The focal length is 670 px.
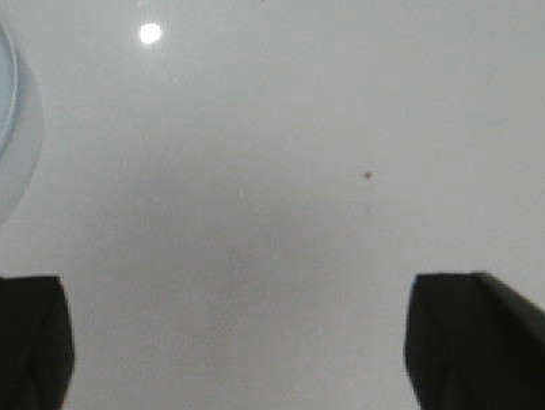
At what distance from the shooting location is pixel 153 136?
0.385m

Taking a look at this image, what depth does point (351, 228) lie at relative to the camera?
1.204ft

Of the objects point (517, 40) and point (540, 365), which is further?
point (517, 40)

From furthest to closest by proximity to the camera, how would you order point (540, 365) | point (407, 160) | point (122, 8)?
point (122, 8) → point (407, 160) → point (540, 365)

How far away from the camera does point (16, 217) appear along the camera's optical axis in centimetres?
37.4

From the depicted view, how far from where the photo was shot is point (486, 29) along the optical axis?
0.395 metres

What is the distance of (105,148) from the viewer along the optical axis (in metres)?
0.384

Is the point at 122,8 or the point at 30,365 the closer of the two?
the point at 30,365

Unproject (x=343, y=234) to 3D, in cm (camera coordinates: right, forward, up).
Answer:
(3.8, 36.6, -1.5)

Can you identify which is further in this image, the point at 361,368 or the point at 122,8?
the point at 122,8

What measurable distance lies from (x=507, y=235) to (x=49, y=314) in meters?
0.306

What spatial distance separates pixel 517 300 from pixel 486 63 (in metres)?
0.316

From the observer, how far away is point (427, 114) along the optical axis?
15.05 inches

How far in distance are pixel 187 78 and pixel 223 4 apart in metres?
0.054

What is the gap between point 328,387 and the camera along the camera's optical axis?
1.137ft

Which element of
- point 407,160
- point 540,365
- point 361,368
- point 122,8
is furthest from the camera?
point 122,8

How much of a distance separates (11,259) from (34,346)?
0.977 ft

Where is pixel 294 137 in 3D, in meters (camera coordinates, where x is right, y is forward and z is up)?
(0.013, 0.381, 0.038)

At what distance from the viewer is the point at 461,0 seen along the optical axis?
0.400 meters

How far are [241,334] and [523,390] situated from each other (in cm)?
27.5

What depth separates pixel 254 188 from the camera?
37.4 centimetres

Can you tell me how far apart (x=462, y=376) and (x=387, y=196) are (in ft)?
0.932

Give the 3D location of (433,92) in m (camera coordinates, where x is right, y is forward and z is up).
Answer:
(0.091, 0.385, 0.064)
